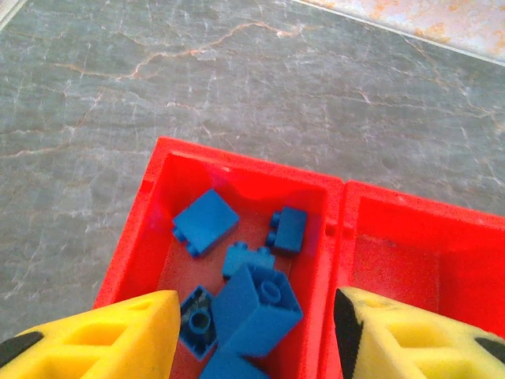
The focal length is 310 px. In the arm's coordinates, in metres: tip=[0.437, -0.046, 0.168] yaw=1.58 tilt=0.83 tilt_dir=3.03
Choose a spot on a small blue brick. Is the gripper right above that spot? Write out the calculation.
Small blue brick: pixel (197, 335)
Where the gripper would land: (237, 307)
Error right in the image ~ -0.023 m
Error up in the image ~ -0.016 m
Image right, in the arm's axes = (cos(yaw), sin(yaw)) = (cos(1.58), sin(1.58)) = (-0.009, 1.000)
Image up, in the arm's axes = (-sin(yaw), cos(yaw)) = (-1.000, -0.009)
Move = error right * image right + error up * image up = -0.023 * (-0.009, 1.000) + (-0.016) * (-1.000, -0.009) = (0.016, -0.023) m
New position = tip + move = (0.437, -0.046) + (0.016, -0.023) = (0.453, -0.069) m
Distance to move = sqrt(0.016**2 + (-0.023)**2) = 0.028 m
Lined up (within 0.02 m)? 0.028 >= 0.02, so no
